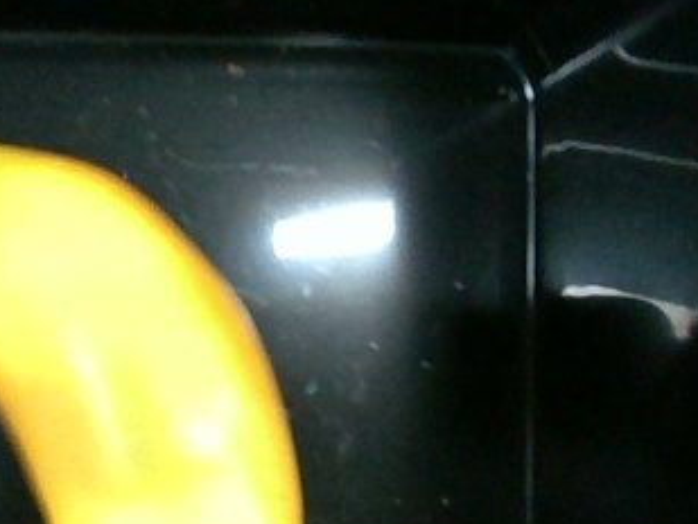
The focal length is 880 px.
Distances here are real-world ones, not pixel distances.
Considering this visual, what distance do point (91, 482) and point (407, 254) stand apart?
0.076 metres

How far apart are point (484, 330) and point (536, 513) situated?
3.4 cm

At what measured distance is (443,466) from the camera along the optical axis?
157mm

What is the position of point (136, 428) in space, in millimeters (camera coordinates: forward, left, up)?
(103, 26, -20)

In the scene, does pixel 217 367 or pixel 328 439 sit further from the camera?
pixel 328 439

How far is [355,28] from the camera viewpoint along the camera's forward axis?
0.159 metres

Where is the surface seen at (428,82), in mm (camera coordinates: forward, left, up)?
(164, -13, 31)

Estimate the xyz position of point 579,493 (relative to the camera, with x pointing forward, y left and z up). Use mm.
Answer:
(152, -39, -39)

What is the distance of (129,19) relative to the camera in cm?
14.7

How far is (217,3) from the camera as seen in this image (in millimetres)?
147

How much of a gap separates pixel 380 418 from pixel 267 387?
0.050 meters

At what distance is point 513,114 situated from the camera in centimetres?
16.7

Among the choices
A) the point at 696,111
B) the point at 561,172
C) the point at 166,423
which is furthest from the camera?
the point at 561,172

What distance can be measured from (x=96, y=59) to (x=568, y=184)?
0.083 metres

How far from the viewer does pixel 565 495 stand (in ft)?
0.506

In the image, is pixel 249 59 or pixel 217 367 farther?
pixel 249 59

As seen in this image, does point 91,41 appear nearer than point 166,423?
No

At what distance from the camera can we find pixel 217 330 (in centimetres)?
10.8

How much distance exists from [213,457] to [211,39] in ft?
0.261

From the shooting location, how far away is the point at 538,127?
0.167 meters

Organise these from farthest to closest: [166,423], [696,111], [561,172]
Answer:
[561,172]
[696,111]
[166,423]

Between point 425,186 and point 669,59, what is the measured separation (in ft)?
0.137

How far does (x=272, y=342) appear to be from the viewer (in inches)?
5.96
